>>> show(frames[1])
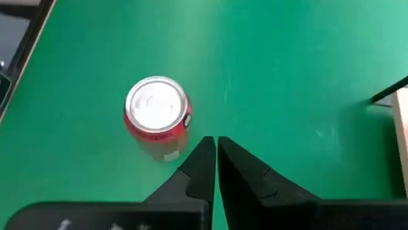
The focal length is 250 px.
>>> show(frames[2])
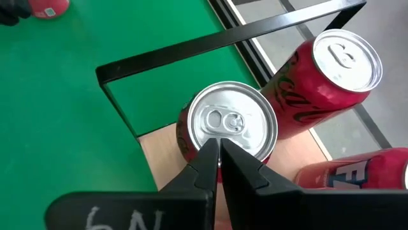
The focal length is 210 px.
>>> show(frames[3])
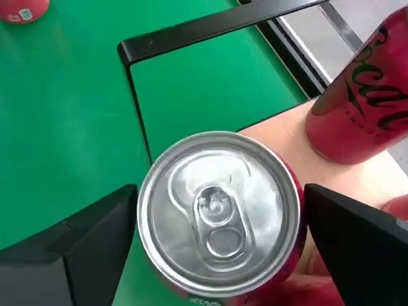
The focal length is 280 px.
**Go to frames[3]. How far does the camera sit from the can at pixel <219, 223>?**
~0.092 m

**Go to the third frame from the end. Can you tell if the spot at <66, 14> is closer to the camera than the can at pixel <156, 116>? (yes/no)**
No

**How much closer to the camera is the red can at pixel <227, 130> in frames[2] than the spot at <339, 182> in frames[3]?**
0.114 m

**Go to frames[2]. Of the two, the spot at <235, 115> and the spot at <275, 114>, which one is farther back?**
The spot at <275, 114>

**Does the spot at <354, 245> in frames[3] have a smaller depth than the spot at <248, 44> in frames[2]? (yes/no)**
Yes

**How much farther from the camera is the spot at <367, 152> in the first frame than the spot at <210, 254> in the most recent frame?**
0.266 m

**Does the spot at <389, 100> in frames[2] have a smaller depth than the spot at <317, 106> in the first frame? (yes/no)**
No

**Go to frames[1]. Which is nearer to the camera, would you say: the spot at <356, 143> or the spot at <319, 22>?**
The spot at <356, 143>

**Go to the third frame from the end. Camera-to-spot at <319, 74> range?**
~0.392 m

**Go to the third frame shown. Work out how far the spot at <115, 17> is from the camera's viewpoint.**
~0.346 m

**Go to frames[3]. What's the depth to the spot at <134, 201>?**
~0.097 m

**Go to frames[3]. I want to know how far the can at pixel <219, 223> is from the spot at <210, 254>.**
~0.010 m

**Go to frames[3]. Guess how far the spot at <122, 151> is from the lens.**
~0.278 m

